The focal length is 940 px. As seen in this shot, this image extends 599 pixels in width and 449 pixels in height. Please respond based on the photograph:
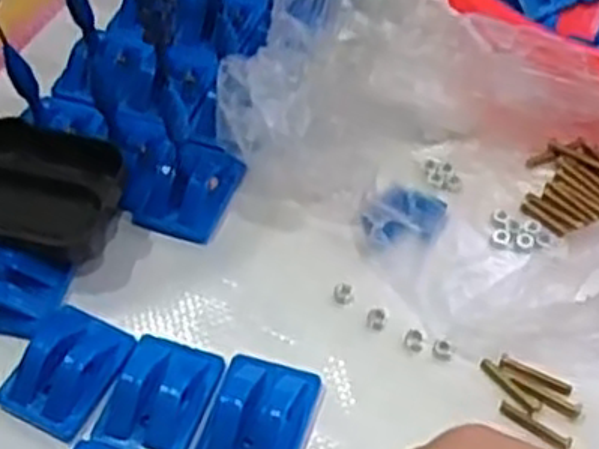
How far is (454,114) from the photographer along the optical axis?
39.4 centimetres

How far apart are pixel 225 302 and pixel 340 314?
4.4cm

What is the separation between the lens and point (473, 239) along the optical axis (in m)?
0.372

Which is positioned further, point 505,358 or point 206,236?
point 206,236

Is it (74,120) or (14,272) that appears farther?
(74,120)

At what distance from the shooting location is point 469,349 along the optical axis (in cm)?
34.5

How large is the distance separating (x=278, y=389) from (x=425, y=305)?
0.067 m

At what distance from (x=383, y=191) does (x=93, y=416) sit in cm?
13.8

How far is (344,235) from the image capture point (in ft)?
1.243

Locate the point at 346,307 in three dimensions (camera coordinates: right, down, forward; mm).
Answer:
(18, 31, 361)

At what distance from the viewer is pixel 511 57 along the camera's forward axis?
368 mm

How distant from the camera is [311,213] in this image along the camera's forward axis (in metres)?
0.384

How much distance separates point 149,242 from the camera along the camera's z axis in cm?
38.7

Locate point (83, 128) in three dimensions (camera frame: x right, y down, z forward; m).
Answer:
(-0.095, -0.042, 0.415)

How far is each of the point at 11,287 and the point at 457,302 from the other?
171 millimetres

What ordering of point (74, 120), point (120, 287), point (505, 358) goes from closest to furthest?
point (505, 358)
point (120, 287)
point (74, 120)

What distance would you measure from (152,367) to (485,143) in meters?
0.168

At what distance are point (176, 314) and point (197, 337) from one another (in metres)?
0.013

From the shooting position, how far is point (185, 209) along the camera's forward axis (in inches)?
15.14

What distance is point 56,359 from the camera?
341mm

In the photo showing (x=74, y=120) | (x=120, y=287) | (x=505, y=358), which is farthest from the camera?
(x=74, y=120)

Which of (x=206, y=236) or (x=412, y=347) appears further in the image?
(x=206, y=236)

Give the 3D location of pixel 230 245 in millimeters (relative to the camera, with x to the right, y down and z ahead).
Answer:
(-28, 8, 384)
